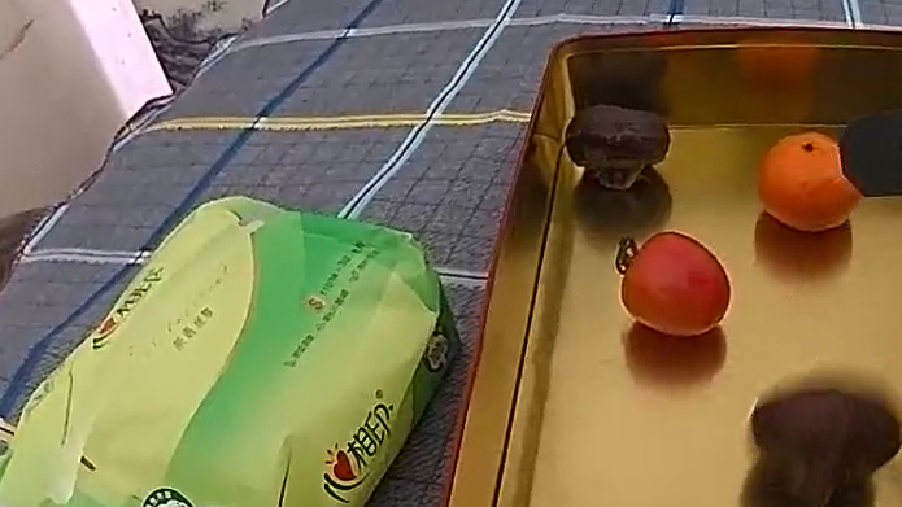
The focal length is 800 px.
Input: If this photo were printed and then turned round through a full circle, which side would the red tomato at (678, 288) be on, left or right?
Output: right
Input: As a diptych made by cutting this image in two, which panel shows the red tomato at (678, 288), left or right?
Output: right
